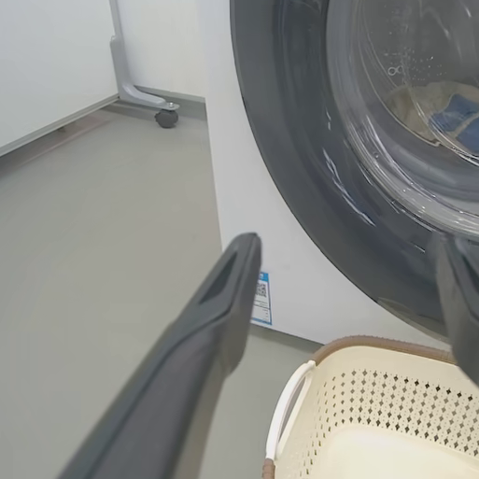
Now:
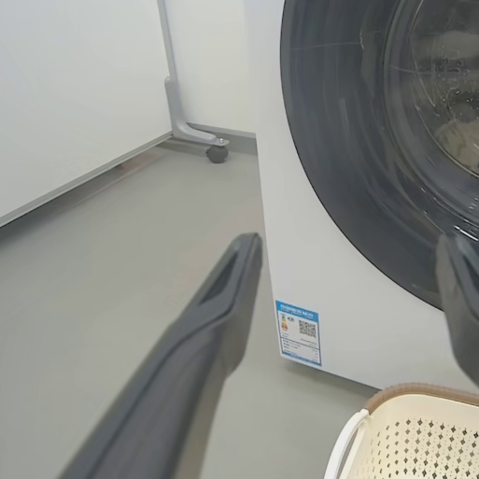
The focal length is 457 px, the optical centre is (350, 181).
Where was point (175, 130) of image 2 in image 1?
[121, 92]
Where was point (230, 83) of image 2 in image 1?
[180, 44]
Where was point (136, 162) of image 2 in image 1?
[81, 126]
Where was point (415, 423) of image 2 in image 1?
[361, 374]
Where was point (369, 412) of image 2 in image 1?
[315, 363]
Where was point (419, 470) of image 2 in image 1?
[364, 418]
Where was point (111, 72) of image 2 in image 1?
[51, 28]
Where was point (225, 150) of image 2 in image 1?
[175, 115]
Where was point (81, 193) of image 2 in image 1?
[21, 157]
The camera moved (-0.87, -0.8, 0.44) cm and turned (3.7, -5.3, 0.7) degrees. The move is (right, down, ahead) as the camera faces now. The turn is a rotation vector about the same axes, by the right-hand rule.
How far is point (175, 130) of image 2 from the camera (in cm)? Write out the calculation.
Same point in image 1: (121, 92)
Lens distortion: small
Corrected for the turn = (121, 92) rotated by (-3.7, 5.3, -0.7) degrees = (173, 128)
Disparity in x = 173 - 175 = -2 px, too small to triangulate
Estimated depth: about 138.1 cm
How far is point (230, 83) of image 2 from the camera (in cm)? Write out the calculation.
Same point in image 1: (180, 44)
Lens distortion: small
Corrected for the turn = (180, 44) rotated by (-3.7, 5.3, -0.7) degrees = (228, 81)
Disparity in x = 228 - 230 = -2 px, too small to triangulate
Estimated depth: about 126.7 cm
